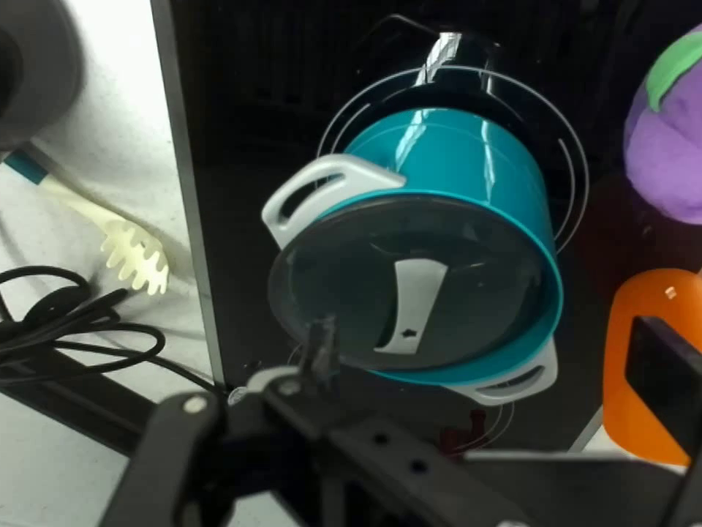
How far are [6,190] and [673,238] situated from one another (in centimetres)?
39.9

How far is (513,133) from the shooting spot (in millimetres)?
251

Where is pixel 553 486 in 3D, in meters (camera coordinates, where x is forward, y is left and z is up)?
(0.087, -0.034, -0.037)

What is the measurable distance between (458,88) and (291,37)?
0.260ft

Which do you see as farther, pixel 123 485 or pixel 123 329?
pixel 123 329

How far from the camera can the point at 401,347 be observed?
0.731ft

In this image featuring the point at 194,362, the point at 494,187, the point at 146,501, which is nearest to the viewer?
the point at 146,501

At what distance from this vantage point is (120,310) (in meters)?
0.418

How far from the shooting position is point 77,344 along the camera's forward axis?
1.389 feet

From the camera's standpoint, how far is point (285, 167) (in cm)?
29.4

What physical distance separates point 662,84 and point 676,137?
0.019 meters

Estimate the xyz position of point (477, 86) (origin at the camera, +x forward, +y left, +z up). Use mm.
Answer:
(241, -57, 80)

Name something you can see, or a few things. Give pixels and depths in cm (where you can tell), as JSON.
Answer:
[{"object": "orange cup", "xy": [660, 315]}, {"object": "pasta spoon", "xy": [134, 248], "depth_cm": 34.6}, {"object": "pale grip", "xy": [417, 303], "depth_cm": 20.6}, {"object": "blue pot", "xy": [469, 157], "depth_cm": 20.7}]

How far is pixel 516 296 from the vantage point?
209 mm

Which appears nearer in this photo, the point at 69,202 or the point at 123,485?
the point at 123,485

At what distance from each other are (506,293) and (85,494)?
594 mm

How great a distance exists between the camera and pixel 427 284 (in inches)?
7.88

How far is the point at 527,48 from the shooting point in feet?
0.739
